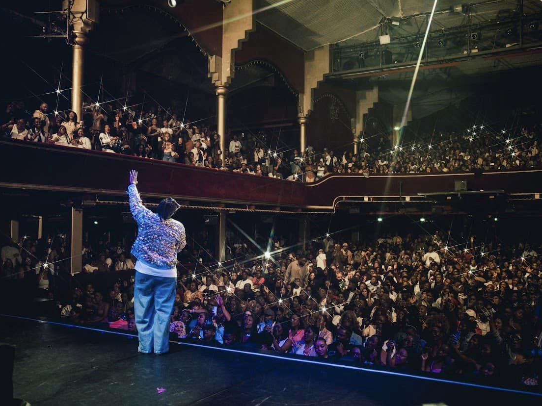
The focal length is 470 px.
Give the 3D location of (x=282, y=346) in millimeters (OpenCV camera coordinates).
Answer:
(143, 1854, 6061)

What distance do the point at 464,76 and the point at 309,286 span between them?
1453 centimetres

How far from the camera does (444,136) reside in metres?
20.3

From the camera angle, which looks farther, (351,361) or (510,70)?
(510,70)

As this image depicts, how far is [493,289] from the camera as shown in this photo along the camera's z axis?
8841mm

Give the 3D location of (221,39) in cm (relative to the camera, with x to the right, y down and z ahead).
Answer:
(-139, -461, 1328)

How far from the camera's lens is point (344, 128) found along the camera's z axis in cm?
2098

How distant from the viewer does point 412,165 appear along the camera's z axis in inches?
637

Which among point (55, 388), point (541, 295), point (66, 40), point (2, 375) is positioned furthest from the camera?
point (66, 40)

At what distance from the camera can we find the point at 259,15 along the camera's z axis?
14.3 m

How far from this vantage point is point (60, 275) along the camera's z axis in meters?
8.84

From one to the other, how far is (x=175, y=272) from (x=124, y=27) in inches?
461

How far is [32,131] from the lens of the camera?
873cm

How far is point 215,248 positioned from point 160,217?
9.70m

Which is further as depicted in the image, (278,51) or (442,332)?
(278,51)

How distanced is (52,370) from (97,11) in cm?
839

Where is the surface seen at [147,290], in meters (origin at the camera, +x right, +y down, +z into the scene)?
(-0.93, 0.66, 3.55)

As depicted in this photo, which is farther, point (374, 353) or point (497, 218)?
point (497, 218)

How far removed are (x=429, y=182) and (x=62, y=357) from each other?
1352 centimetres

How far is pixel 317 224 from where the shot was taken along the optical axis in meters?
17.7

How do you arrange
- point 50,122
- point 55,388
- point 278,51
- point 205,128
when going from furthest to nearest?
point 278,51 > point 205,128 > point 50,122 > point 55,388

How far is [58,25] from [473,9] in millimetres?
13015

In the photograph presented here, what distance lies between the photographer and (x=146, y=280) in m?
3.53
